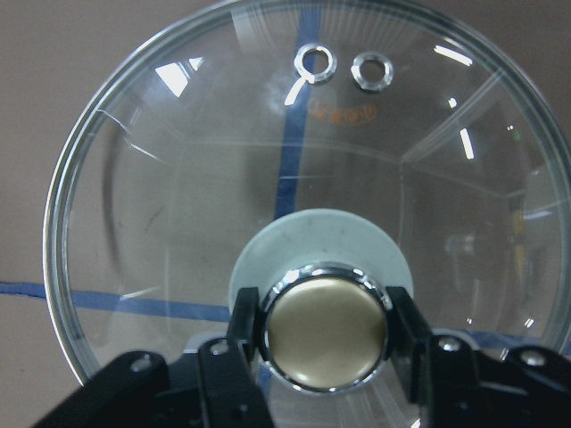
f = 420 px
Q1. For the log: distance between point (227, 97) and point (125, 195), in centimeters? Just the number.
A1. 7.7

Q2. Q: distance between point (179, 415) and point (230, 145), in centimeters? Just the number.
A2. 14.8

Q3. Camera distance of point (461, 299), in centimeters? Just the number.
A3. 23.4

